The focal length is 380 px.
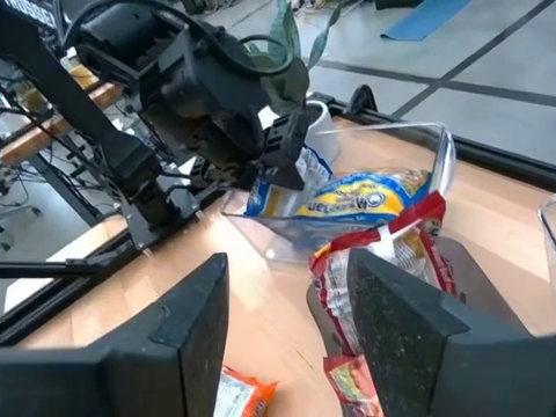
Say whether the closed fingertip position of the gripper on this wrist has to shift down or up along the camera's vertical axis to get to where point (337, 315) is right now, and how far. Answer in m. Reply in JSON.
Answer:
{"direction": "down", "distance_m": 0.076}

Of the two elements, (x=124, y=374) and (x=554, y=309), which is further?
(x=554, y=309)

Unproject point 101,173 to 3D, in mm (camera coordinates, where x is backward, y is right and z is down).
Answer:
(-533, -259, -52)

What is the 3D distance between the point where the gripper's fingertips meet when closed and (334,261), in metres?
0.210

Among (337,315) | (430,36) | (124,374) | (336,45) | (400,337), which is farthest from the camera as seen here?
(336,45)

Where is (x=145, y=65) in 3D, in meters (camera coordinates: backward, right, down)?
(-0.318, -0.116, -0.124)

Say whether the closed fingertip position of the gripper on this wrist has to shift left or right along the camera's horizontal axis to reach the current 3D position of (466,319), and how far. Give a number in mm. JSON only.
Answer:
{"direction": "right", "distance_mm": 30}

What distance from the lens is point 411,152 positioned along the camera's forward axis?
21.55 inches

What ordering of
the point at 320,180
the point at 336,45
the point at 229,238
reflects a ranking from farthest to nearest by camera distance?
the point at 336,45 → the point at 229,238 → the point at 320,180

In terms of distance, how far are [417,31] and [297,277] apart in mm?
2672

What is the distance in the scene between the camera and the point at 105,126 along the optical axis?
0.505m

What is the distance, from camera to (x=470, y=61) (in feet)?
6.981

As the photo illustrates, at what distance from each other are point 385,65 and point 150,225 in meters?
2.251

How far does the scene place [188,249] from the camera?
58.7cm

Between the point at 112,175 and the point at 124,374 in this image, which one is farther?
the point at 112,175

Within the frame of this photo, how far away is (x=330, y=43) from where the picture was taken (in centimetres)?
304.9

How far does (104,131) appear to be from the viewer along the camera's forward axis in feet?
1.655

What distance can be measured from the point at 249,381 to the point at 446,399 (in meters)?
0.335

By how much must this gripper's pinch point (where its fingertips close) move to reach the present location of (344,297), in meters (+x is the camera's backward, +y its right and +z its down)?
(-0.214, 0.053, 0.057)

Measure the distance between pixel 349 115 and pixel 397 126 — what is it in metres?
0.102

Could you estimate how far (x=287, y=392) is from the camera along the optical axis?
0.373 m

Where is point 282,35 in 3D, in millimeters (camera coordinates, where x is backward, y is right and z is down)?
(-526, 5, -243)

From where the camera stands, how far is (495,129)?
66.50 inches

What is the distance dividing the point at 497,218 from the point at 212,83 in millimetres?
338

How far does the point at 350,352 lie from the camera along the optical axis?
356mm

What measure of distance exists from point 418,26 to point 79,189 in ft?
8.110
